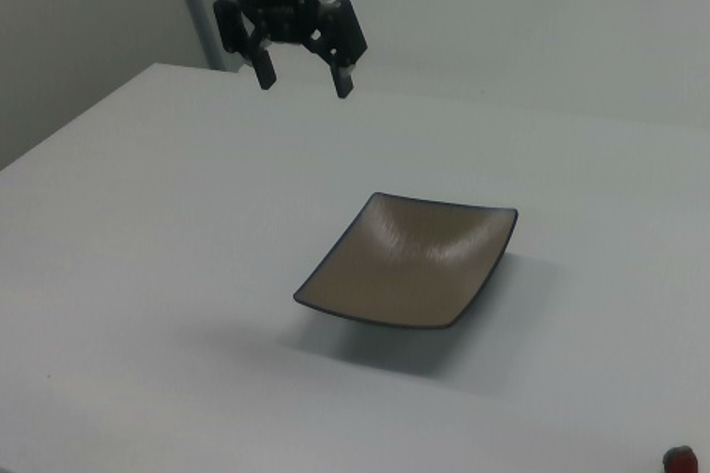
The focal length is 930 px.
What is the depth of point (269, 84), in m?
0.96
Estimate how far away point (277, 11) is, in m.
0.88
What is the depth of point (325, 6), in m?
0.86
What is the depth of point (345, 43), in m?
0.87
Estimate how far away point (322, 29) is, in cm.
90.4
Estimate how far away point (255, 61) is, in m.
0.94
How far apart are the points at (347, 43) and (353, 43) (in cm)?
2.4
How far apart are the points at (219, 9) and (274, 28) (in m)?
0.06
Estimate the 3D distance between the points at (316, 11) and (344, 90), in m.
0.09
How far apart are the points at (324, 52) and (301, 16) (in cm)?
4.2
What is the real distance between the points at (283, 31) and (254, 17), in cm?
3.2
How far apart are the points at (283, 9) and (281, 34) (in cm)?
3.0
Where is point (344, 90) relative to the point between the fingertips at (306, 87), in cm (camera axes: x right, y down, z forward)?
4.2, 0.5, -2.8
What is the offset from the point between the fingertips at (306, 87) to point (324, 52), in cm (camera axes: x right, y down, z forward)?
2.7, -3.0, -5.8
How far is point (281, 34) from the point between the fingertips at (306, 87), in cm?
7.2
